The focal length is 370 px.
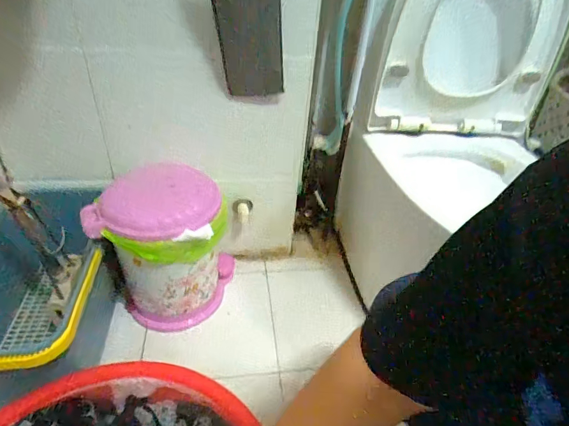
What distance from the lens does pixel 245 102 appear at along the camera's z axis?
81.4 cm

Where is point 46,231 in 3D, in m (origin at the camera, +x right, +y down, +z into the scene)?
(-0.472, 0.037, 0.736)

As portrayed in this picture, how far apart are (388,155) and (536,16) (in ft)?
1.26

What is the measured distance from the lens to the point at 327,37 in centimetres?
74.8

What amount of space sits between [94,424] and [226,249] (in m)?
0.57

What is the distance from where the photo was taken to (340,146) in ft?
3.05

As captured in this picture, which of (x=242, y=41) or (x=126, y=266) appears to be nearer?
(x=242, y=41)

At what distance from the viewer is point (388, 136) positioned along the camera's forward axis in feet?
2.85

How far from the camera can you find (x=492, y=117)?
85.0 cm

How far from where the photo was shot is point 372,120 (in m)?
0.85

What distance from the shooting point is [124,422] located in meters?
0.58

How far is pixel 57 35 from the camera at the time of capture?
692 millimetres

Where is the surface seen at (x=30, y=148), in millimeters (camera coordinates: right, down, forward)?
(-584, -149, 856)

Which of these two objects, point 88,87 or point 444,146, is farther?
point 444,146

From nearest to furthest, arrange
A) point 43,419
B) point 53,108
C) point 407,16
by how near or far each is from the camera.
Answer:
point 43,419
point 407,16
point 53,108

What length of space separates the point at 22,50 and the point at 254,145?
0.51 meters

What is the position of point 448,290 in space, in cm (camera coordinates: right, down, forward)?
(13.8, 6.6, 31.5)

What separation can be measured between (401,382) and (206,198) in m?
0.56

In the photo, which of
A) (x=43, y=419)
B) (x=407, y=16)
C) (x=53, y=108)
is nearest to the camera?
(x=43, y=419)

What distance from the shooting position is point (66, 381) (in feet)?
2.03

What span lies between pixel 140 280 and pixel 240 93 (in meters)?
0.47

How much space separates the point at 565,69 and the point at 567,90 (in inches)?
2.35
